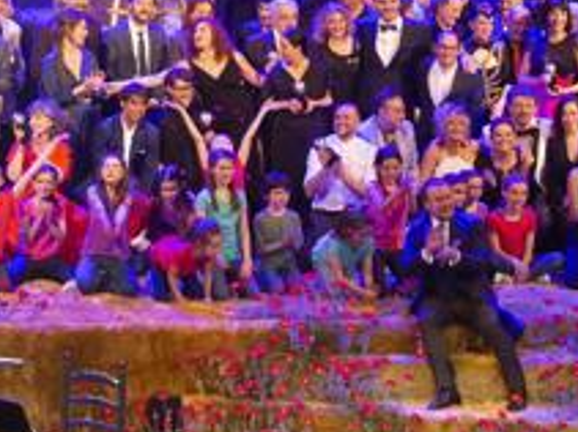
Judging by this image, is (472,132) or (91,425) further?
(472,132)

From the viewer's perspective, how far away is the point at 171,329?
33.6 ft

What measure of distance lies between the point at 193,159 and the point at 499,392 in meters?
1.89

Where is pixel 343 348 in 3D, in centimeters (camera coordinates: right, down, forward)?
(25, 61, 1060)

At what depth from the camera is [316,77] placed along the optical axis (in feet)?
38.0

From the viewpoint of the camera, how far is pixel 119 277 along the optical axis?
10.7m

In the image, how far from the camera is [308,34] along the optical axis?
1214 centimetres

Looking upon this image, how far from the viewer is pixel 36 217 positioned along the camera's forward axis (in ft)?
35.1

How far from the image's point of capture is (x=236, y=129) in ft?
37.6

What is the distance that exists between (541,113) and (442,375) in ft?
6.19

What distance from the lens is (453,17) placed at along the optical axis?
11.9m

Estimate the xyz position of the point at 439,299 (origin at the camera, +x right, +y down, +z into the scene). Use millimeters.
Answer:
(679, 377, 10527)

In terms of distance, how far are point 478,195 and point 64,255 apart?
6.43ft

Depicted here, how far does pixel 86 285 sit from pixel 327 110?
1733 millimetres

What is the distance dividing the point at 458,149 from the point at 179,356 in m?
1.91

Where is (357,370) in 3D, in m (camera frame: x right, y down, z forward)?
(0.31, 0.70, 10.45)

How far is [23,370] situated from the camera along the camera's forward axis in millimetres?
10060

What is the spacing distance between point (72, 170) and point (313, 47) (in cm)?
149

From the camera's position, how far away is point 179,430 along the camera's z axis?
400 inches
